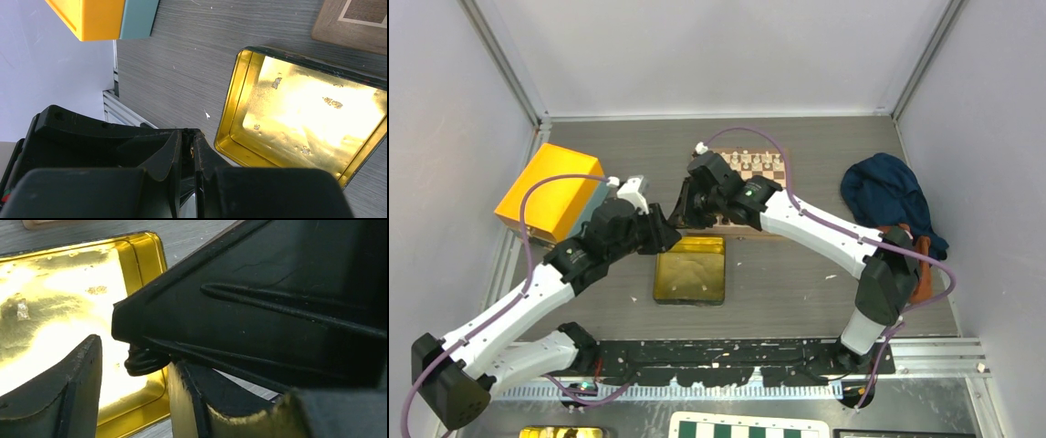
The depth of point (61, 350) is 29.4 centimetres.
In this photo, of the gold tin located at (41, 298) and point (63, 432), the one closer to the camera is point (63, 432).
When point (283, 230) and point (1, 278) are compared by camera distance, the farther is point (1, 278).
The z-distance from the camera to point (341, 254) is 9.5 centimetres.
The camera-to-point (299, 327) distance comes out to 10.4 centimetres.
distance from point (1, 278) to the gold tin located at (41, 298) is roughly 3.7 centimetres
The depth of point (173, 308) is 10.9 centimetres.
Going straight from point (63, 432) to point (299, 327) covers 7.1 centimetres.
